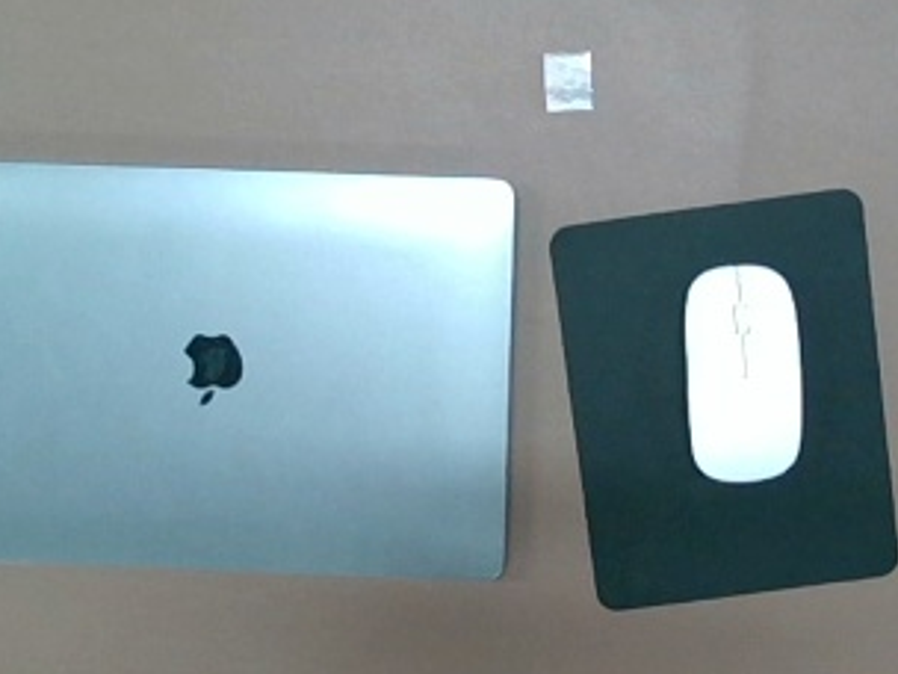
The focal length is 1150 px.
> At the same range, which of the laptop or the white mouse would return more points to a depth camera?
the laptop
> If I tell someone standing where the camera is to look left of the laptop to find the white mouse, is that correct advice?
no
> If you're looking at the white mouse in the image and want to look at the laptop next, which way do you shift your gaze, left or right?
left
